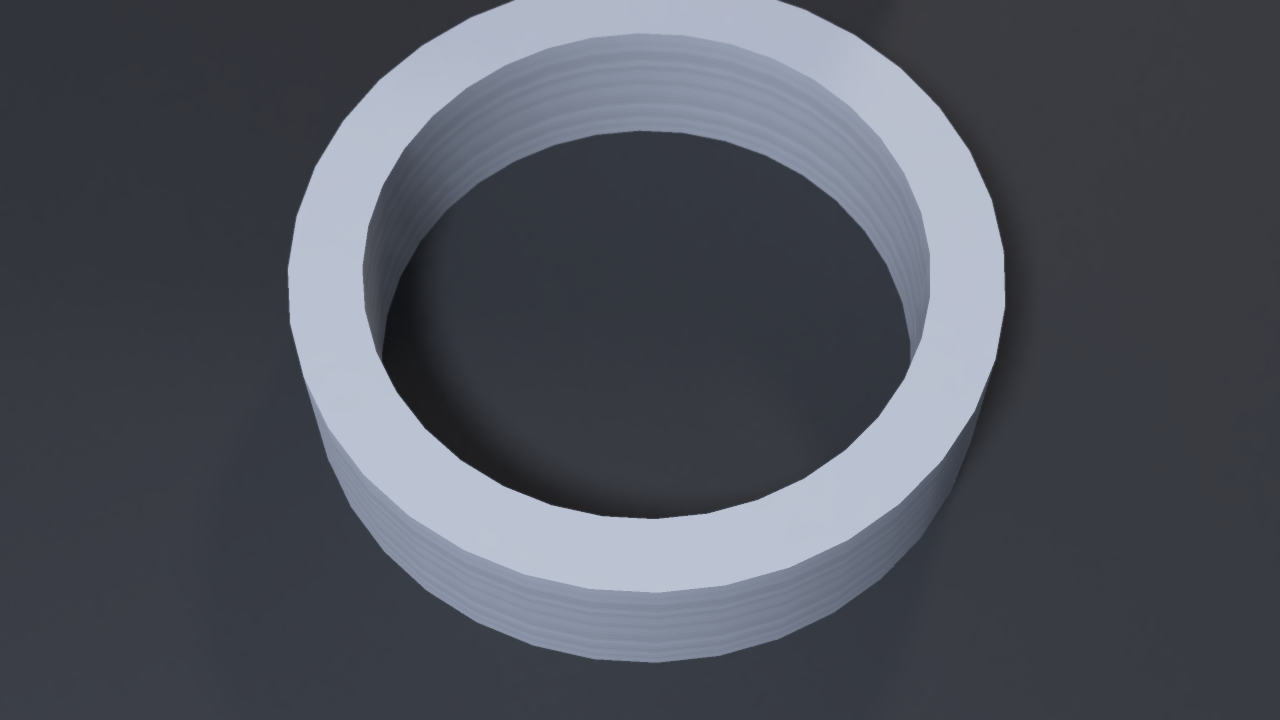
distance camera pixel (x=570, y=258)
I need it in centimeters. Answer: 31.2 centimetres
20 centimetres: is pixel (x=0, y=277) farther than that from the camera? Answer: yes
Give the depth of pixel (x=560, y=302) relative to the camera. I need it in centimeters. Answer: 30.8 centimetres
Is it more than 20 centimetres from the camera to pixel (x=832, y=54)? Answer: yes
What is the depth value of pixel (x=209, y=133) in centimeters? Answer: 32.3 centimetres
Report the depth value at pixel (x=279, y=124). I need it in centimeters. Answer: 32.3 centimetres
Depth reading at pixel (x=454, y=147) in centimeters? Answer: 30.5 centimetres
